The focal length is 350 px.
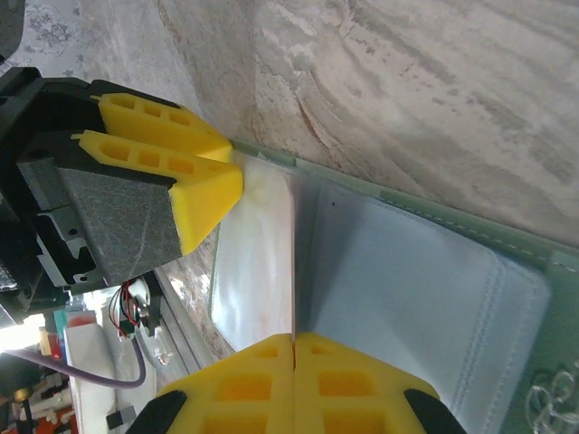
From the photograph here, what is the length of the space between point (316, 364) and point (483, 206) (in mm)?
53

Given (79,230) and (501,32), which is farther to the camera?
(79,230)

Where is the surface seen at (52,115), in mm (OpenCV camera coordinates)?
(-99, -42, 145)

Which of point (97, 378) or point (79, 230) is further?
point (97, 378)

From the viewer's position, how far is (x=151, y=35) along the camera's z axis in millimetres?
252

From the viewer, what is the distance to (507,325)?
0.08 metres

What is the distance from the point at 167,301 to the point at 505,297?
29.7 centimetres

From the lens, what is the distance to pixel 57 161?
4.34 inches

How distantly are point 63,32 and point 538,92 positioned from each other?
63.0cm

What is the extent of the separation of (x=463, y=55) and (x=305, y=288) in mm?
91

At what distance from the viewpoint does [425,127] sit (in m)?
0.09

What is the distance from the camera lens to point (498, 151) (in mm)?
79

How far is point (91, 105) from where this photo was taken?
0.480 ft

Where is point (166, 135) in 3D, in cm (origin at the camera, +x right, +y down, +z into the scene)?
(-5.6, -3.7, 15.8)

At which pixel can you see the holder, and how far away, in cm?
(407, 280), 9.6 cm

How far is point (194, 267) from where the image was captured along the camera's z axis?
24.9 cm

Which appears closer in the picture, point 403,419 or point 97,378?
point 403,419

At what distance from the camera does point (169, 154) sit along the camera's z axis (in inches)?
5.33
